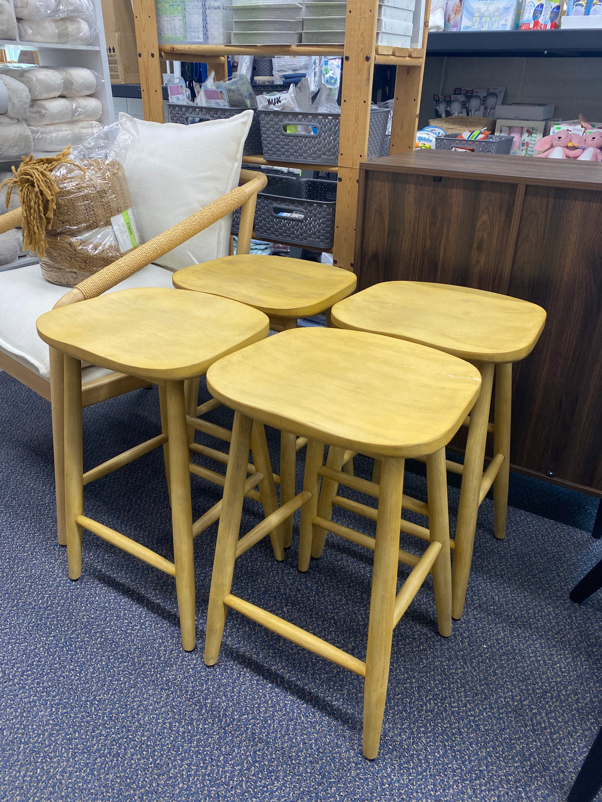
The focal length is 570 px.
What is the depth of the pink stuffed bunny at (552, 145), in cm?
253.3
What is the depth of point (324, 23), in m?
1.54
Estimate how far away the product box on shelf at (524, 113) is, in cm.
277.1
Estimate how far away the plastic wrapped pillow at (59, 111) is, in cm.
252.1
